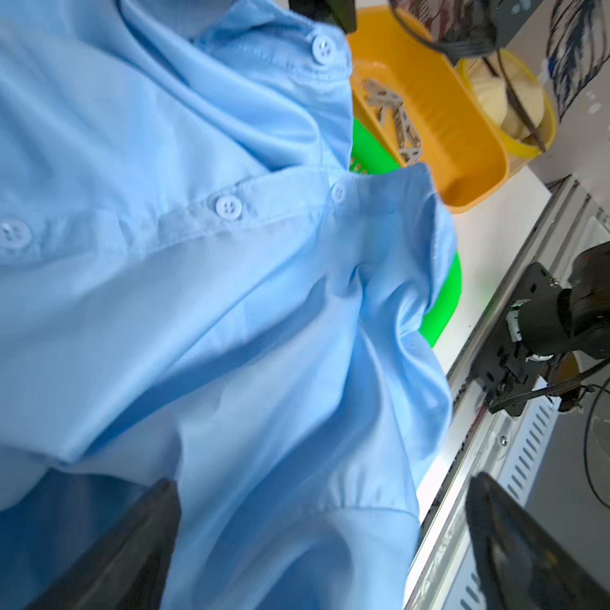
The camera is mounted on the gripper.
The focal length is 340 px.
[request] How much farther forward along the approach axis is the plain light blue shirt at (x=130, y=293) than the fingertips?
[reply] 6.3 cm forward.
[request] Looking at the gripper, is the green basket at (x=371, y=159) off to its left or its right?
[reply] Hmm, right.
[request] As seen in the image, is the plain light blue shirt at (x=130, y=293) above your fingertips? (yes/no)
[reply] Yes.
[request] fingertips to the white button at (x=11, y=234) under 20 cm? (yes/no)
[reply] yes
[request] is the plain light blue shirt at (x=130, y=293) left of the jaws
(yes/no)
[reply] yes
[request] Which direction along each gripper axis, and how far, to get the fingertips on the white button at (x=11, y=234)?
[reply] Shift 11.7 cm left, 4.9 cm up and 6.6 cm forward.
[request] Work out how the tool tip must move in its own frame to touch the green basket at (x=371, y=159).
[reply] The fingertips will meet the green basket at (x=371, y=159) after a gripper-frame move of 4.6 cm right, 5.6 cm up and 24.0 cm forward.
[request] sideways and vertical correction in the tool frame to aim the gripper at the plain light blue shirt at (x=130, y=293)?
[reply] Shift 7.5 cm left and 2.7 cm up.
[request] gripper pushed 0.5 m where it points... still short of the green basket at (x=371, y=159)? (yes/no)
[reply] no
